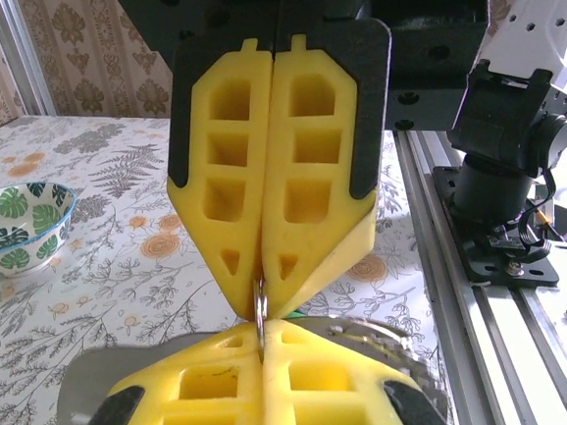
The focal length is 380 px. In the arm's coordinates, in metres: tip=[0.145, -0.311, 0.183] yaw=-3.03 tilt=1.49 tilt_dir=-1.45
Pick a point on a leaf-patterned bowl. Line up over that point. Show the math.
Leaf-patterned bowl: at (5, 232)
Going straight down, the gripper lands at: (263, 340)
Gap right in the image ≈ -0.275 m
Gap up in the image ≈ 0.259 m
Image right, in the arm's axes = (cos(yaw), sin(yaw)) = (cos(-3.03), sin(-3.03)) = (-0.994, -0.111)
Image up, in the arm's axes = (-sin(yaw), cos(yaw)) = (0.111, -0.994)
Move = gap right · image right + gap up · image up = -0.275 · (-0.994, -0.111) + 0.259 · (0.111, -0.994) = (0.302, -0.227) m
Goal = tip + move = (0.145, -0.311) + (0.302, -0.227) = (0.447, -0.538) m
Distance to move = √(0.302² + (-0.227)²) = 0.378 m
Lined up before moving (within 0.02 m)? 0.378 ≥ 0.02, so no
